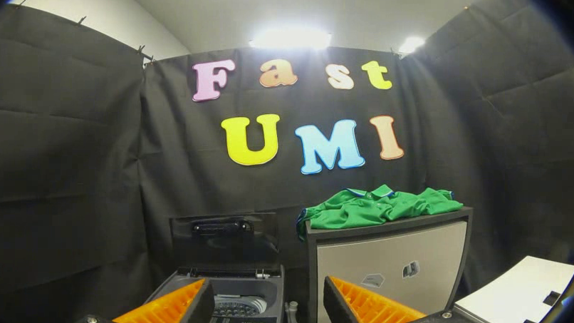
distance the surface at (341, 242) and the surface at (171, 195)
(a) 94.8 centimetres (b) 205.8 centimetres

(a)

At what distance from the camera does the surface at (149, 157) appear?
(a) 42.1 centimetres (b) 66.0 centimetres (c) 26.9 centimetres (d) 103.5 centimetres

(d)

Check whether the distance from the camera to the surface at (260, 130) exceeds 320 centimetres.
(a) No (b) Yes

(a)

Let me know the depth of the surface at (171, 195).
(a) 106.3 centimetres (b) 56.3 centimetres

(a)

